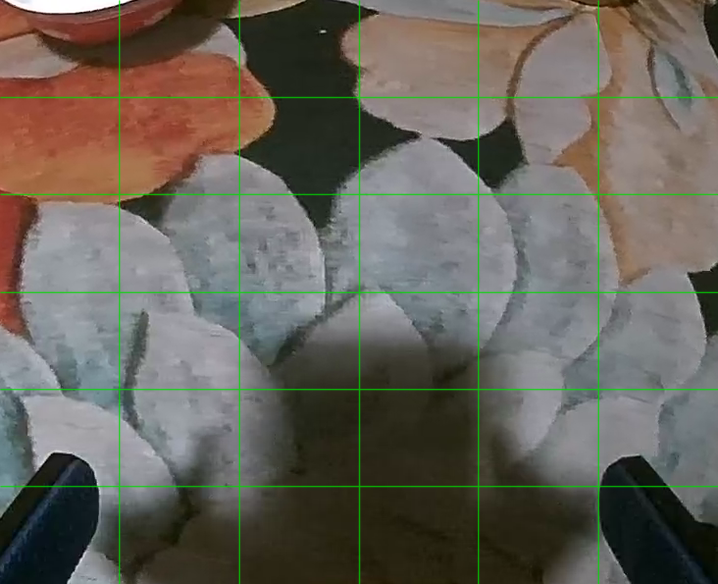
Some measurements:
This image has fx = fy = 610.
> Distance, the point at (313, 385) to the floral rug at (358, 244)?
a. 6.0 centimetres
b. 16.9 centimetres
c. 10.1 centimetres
a.
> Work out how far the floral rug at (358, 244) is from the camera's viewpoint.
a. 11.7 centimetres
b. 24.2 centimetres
b.
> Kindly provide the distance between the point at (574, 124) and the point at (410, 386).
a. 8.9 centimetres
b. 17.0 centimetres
b.
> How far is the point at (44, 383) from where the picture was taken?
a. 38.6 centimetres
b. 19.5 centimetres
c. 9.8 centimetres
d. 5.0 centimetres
b.
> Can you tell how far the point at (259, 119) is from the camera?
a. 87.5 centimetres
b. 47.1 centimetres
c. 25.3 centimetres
c.
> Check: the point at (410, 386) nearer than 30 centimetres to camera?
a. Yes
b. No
a.
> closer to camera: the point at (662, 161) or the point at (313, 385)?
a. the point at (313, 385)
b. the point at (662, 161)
a.
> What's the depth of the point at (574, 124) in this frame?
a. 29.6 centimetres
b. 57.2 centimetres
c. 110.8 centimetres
a.
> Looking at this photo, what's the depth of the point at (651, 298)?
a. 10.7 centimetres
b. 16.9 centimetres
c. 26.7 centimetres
c.
